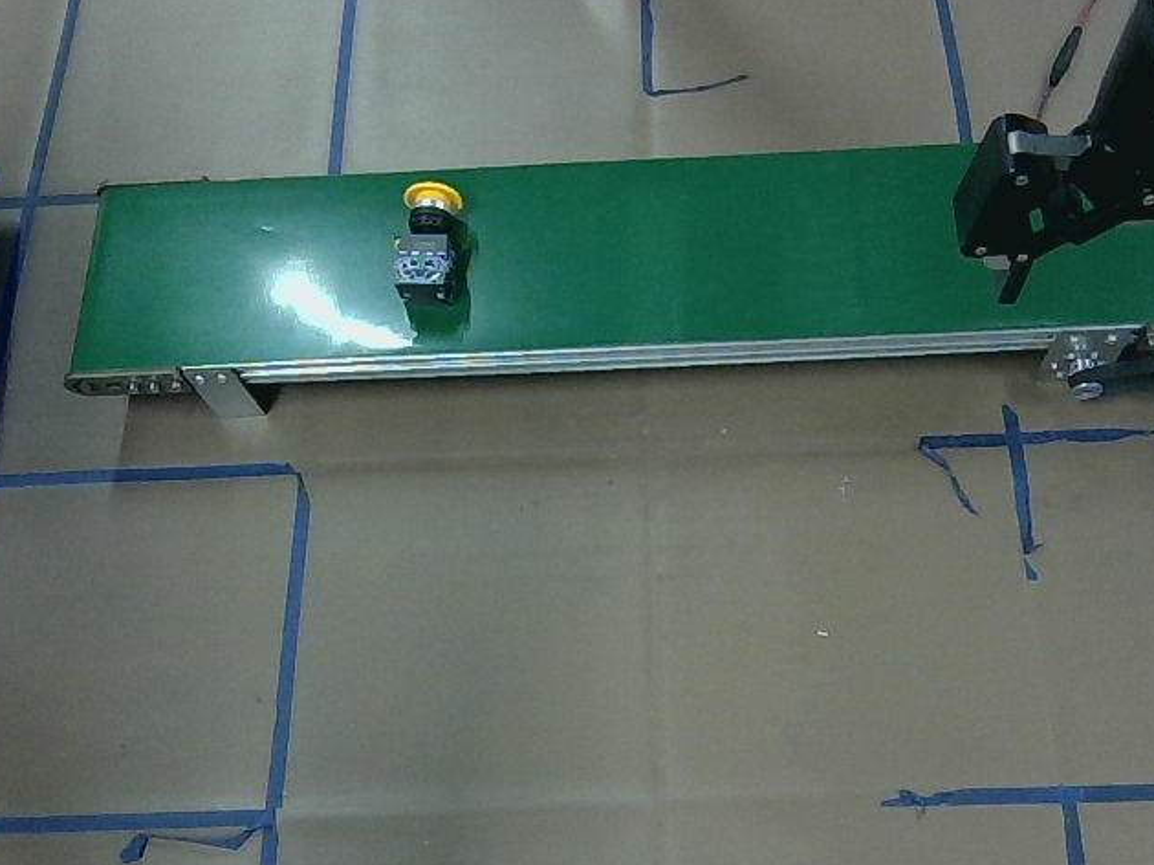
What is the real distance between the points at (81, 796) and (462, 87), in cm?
60.2
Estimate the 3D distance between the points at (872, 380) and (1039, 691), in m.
0.24
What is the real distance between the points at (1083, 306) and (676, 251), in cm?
27.0
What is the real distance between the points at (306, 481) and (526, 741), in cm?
24.5
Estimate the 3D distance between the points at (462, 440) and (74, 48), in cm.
51.4
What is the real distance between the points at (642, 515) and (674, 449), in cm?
5.4
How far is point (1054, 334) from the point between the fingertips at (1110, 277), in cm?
27.5
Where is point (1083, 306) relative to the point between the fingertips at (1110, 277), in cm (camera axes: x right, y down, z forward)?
8.2, -2.1, 26.4
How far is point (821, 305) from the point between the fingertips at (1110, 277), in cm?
28.9
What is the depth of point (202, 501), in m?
0.89
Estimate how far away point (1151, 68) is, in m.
0.42
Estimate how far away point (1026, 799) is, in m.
0.77
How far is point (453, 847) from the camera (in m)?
0.78
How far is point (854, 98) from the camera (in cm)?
99.9
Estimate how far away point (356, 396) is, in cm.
91.3
